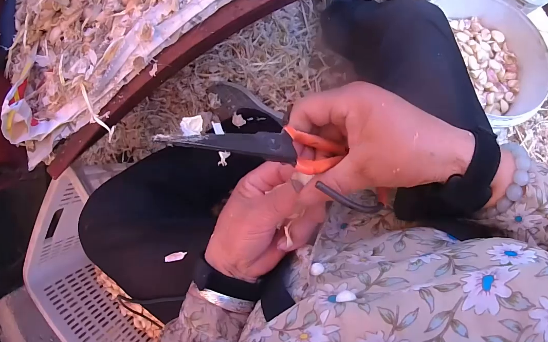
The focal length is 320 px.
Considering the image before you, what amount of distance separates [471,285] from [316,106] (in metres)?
0.14

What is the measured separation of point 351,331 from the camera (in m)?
0.14

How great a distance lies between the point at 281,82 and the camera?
68.6 centimetres

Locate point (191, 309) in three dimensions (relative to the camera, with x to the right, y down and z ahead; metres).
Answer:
(-0.078, 0.113, 0.252)

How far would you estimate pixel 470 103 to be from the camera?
1.035 ft

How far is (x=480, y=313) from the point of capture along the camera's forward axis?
0.11 m

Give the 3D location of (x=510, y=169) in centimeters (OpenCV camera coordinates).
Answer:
(15.8, -0.7, 17.1)

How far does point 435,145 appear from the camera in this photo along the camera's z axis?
6.97 inches

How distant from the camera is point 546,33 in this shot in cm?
61.4

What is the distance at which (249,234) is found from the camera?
0.24m

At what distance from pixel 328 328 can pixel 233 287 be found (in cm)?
13.0

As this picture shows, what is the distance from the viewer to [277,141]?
18.3 cm

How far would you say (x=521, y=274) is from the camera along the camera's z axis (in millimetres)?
109

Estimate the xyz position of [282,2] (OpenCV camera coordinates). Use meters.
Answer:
(-0.008, -0.309, 0.527)
